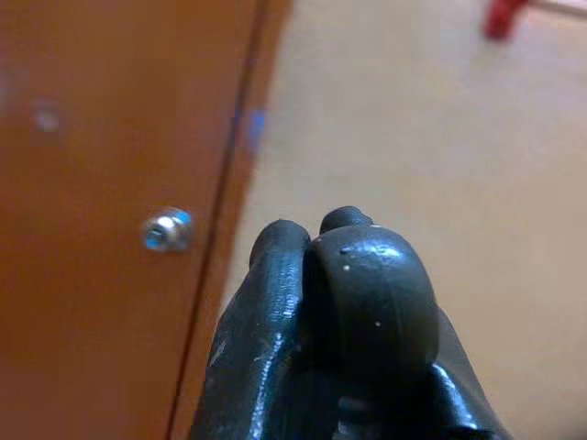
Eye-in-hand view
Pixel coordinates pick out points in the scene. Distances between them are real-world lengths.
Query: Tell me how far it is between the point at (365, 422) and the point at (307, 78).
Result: about 0.502 meters
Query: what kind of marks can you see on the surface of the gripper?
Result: small pale specks and scuffs
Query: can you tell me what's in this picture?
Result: shiny black gripper fingers in front of a reddish-brown door or panel with a round silver knob or lock, next to a plain beige surface with a blurry red thing in the top right corner.
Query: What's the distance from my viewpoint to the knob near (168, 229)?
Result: about 0.536 meters
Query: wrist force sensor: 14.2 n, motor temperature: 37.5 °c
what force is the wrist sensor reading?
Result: 14.2 n
